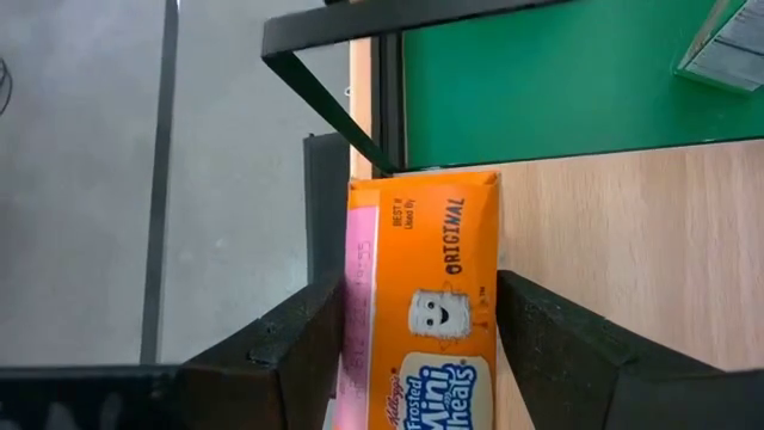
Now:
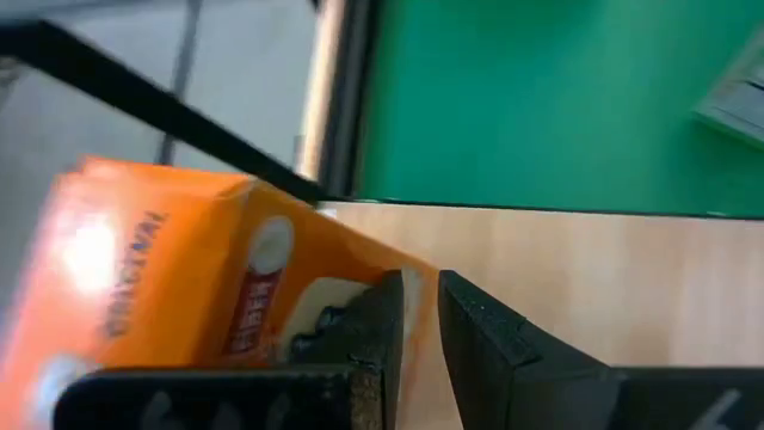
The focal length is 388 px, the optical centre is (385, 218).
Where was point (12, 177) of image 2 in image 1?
[4, 216]
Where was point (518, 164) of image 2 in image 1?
[541, 126]
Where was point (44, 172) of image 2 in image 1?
[37, 208]
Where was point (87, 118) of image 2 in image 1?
[74, 149]
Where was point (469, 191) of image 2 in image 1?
[503, 154]
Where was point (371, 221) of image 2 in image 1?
hidden
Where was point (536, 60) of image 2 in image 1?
[543, 41]
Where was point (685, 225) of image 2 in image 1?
[682, 150]
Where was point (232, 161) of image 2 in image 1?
[353, 140]
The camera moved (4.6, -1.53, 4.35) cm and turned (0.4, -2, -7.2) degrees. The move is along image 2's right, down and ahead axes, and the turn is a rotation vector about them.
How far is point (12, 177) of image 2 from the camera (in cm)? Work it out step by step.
Same point in image 1: (4, 216)
Lens distortion: small
Corrected for the turn = (4, 216) rotated by (-0.4, 2, 7.2) degrees = (33, 173)
Disparity in x = 33 − 12 = 21 px
Pixels from centre = 33 − 385 = -352 px
Depth = (focal length × move right − pixels from centre × move ahead) ÷ disparity = (388 × 4.6 − (-352) × 4.35) ÷ 21 = (1784.8 − (-1531.2)) ÷ 21 = 3316 ÷ 21 = 157.9 cm
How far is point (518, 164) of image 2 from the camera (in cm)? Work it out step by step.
Same point in image 1: (541, 126)
Lens distortion: small
Corrected for the turn = (541, 126) rotated by (-0.4, 2, 7.2) degrees = (567, 149)
Disparity in x = 567 − 518 = 49 px
Pixels from centre = 567 − 385 = 182 px
Depth = (focal length × move right − pixels from centre × move ahead) ÷ disparity = (388 × 4.6 − 182 × 4.35) ÷ 49 = (1784.8 − 791.7) ÷ 49 = 993.1 ÷ 49 = 20.3 cm
